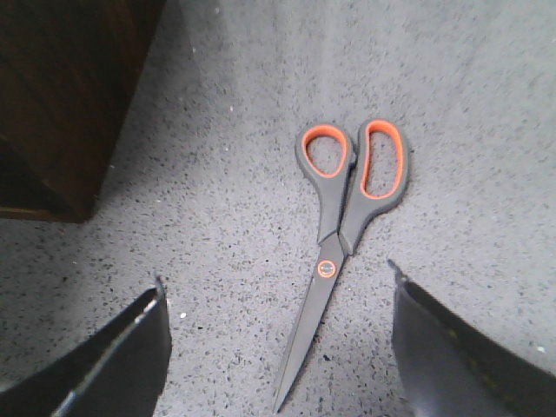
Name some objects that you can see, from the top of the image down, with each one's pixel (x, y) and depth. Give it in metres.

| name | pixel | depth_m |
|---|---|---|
| dark brown wooden box | [69, 69] | 0.244 |
| gray and orange scissors | [347, 208] | 0.269 |

